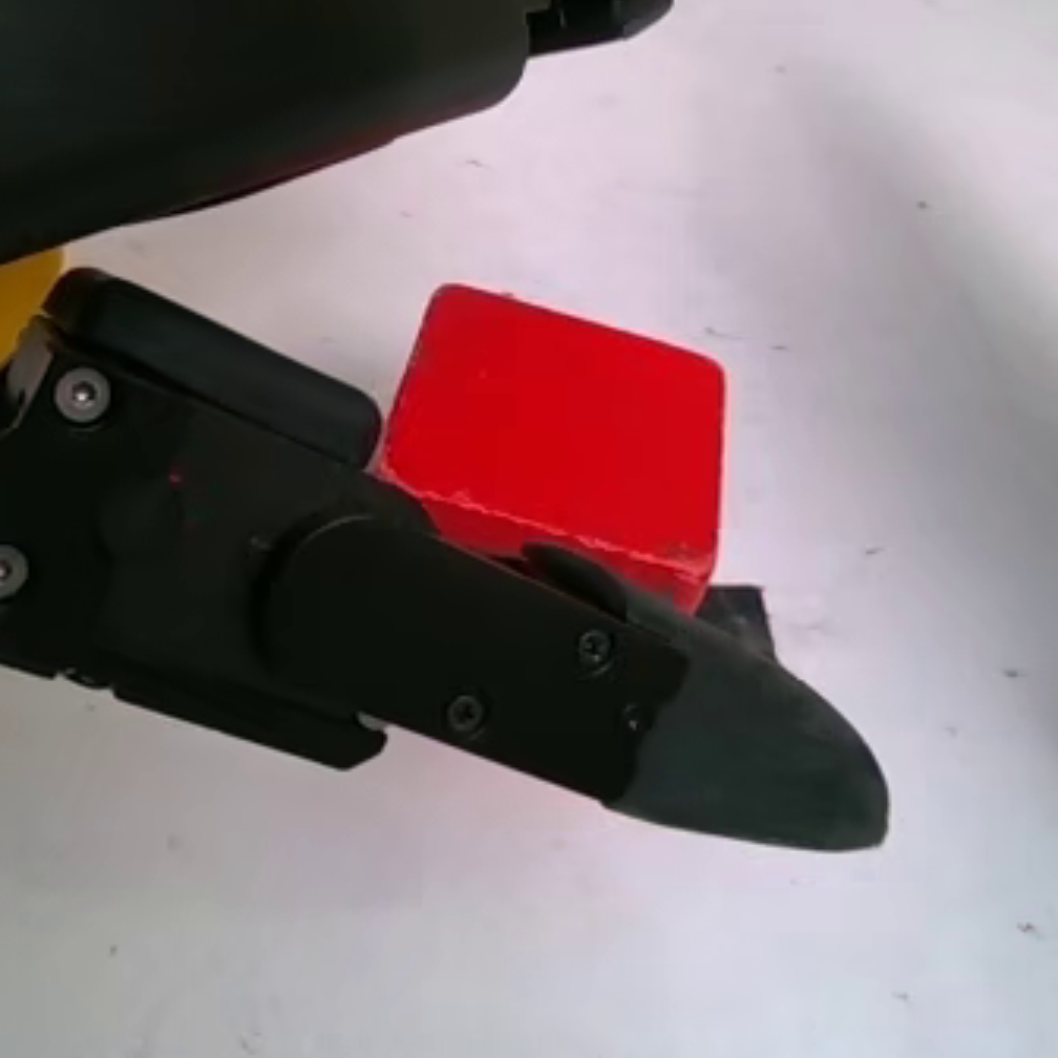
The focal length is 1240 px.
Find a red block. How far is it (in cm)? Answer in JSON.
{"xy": [543, 426], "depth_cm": 16.4}
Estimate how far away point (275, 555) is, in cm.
9.1
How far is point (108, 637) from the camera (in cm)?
8.7
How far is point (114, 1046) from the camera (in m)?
0.145
